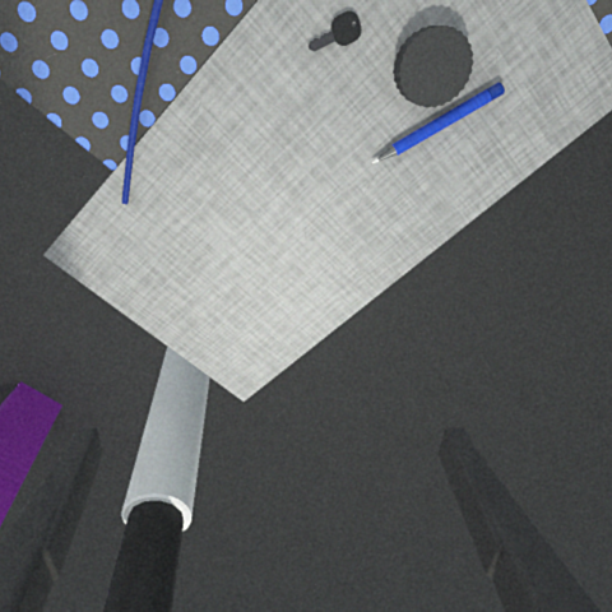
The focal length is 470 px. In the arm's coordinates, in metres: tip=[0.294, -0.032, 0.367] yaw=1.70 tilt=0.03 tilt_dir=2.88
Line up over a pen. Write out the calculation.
Pen: pixel (444, 121)
Where the gripper would land: (260, 167)
Offset right in the picture ≈ 0.151 m
Offset up in the picture ≈ 0.043 m
Picture right, in the arm's axes = (cos(yaw), sin(yaw)) = (cos(1.70), sin(1.70)) = (-0.129, 0.992)
Picture up, in the arm's axes = (-sin(yaw), cos(yaw)) = (-0.992, -0.129)
Move = offset right · picture right + offset up · picture up = 0.151 · (-0.129, 0.992) + 0.043 · (-0.992, -0.129) = (-0.062, 0.144) m
Goal = tip + move = (0.294, -0.032) + (-0.062, 0.144) = (0.232, 0.112) m
Distance to move = √((-0.062)² + 0.144²) = 0.157 m
Lined up to begin with (within 0.02 m)? 0.157 ≥ 0.02, so no
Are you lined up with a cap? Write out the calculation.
Cap: pixel (434, 65)
Where the gripper would land: (260, 167)
Offset right in the picture ≈ 0.131 m
Offset up in the picture ≈ 0.084 m
Picture right, in the arm's axes = (cos(yaw), sin(yaw)) = (cos(1.70), sin(1.70)) = (-0.129, 0.992)
Picture up, in the arm's axes = (-sin(yaw), cos(yaw)) = (-0.992, -0.129)
Move = offset right · picture right + offset up · picture up = 0.131 · (-0.129, 0.992) + 0.084 · (-0.992, -0.129) = (-0.100, 0.119) m
Goal = tip + move = (0.294, -0.032) + (-0.100, 0.119) = (0.194, 0.087) m
Distance to move = √((-0.100)² + 0.119²) = 0.155 m
Lined up (within 0.02 m)? 0.155 ≥ 0.02, so no
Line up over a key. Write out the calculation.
Key: pixel (339, 32)
Where the gripper would land: (260, 167)
Offset right in the picture ≈ 0.059 m
Offset up in the picture ≈ 0.104 m
Picture right, in the arm's axes = (cos(yaw), sin(yaw)) = (cos(1.70), sin(1.70)) = (-0.129, 0.992)
Picture up, in the arm's axes = (-sin(yaw), cos(yaw)) = (-0.992, -0.129)
Move = offset right · picture right + offset up · picture up = 0.059 · (-0.129, 0.992) + 0.104 · (-0.992, -0.129) = (-0.111, 0.045) m
Goal = tip + move = (0.294, -0.032) + (-0.111, 0.045) = (0.183, 0.013) m
Distance to move = √((-0.111)² + 0.045²) = 0.120 m
Lined up to begin with (within 0.02 m)? 0.120 ≥ 0.02, so no
